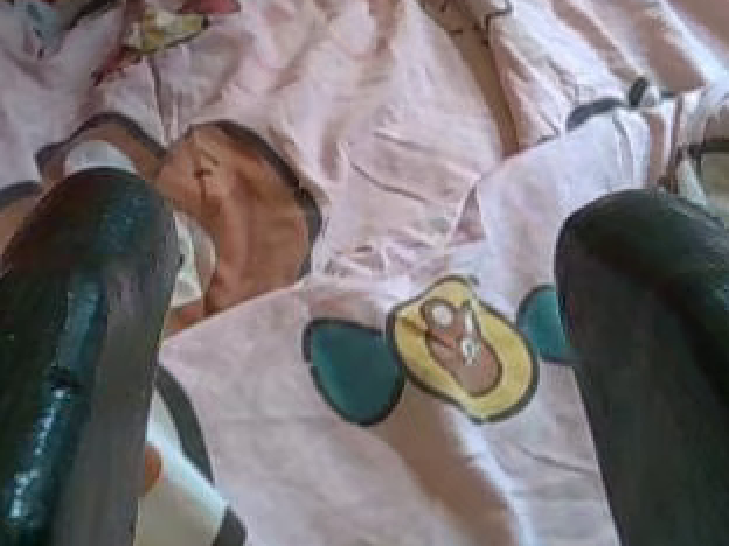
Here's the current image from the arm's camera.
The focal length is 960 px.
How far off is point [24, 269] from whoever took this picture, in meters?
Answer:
0.080 meters.
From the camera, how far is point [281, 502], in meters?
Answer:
0.377 meters.
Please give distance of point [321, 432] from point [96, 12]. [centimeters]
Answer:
43.1 centimeters.
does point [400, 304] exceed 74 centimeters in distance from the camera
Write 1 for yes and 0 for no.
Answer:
0
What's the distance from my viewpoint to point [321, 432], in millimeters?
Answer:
403 millimeters.
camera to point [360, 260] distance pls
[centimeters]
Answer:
47.4 centimeters.
